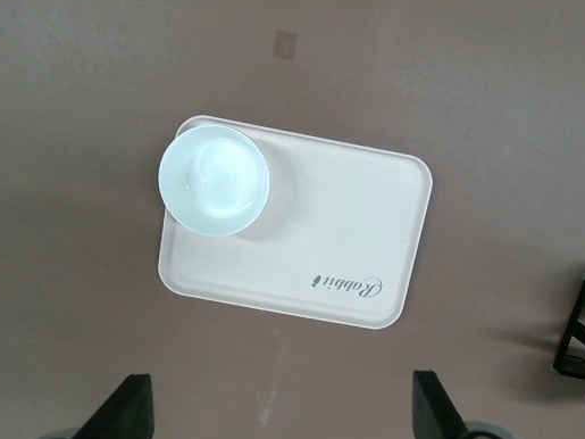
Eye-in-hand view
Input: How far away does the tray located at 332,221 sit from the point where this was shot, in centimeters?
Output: Maybe 53.5 cm.
